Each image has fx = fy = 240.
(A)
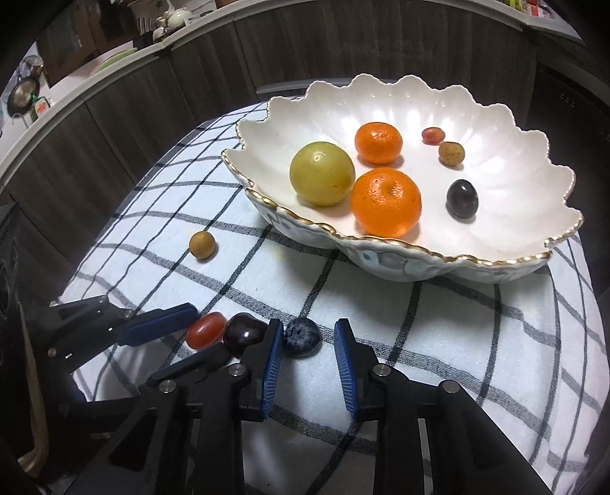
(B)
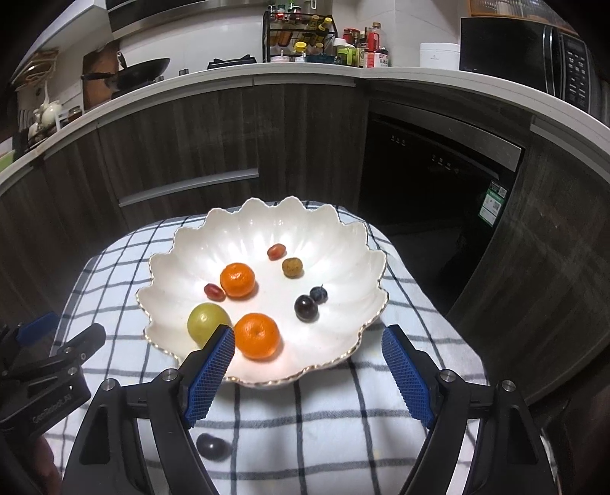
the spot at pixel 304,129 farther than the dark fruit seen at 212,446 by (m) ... 0.587
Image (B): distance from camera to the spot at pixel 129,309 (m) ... 0.267
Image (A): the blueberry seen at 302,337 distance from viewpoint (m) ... 0.121
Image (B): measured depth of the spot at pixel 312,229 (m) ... 0.344
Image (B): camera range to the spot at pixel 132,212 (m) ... 0.735
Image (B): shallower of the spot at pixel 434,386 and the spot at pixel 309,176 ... spot at pixel 434,386
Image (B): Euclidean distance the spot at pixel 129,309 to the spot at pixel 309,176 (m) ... 0.777
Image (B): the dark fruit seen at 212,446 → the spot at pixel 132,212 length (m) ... 0.923
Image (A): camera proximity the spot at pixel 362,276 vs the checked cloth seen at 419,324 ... checked cloth seen at 419,324
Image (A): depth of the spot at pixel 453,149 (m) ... 0.169
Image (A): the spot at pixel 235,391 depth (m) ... 0.066
